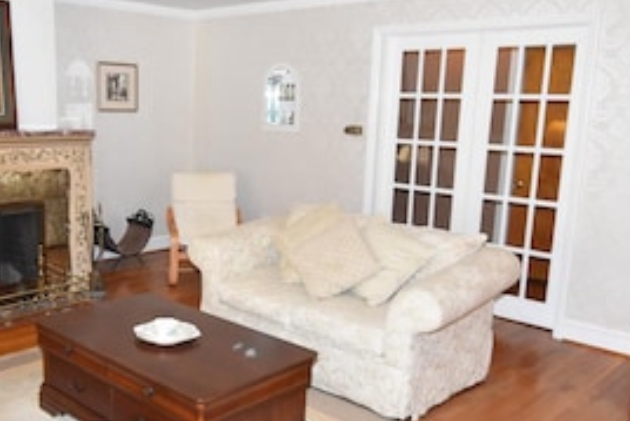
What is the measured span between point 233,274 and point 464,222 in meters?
1.98

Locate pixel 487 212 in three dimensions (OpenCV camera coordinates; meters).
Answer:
(1.23, 0.03, 5.09)

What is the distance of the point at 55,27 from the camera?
5.34 metres

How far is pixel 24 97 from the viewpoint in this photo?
4733 millimetres

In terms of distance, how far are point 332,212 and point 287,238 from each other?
320 mm

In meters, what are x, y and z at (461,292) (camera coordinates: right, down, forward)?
(0.70, 0.41, 3.36)

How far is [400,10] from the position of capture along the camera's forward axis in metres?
5.24

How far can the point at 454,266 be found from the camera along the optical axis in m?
3.57

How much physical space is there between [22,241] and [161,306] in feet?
7.27

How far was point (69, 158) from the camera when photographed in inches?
190

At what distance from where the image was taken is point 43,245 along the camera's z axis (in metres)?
5.03

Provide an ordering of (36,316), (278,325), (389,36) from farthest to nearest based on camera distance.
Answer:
(389,36), (36,316), (278,325)

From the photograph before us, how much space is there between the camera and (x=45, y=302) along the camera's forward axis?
4719 mm

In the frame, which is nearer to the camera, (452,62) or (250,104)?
(452,62)

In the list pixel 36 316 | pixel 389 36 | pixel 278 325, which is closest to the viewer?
pixel 278 325

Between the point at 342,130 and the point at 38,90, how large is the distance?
249 centimetres

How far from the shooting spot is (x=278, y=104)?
6.14 meters

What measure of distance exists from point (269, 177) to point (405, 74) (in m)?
1.63

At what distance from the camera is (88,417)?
2843 millimetres

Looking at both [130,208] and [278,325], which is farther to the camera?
[130,208]

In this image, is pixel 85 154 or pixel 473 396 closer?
pixel 473 396

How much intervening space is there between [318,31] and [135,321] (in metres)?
3.48

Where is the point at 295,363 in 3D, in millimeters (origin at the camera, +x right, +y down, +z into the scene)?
(-99, 635, 2718)
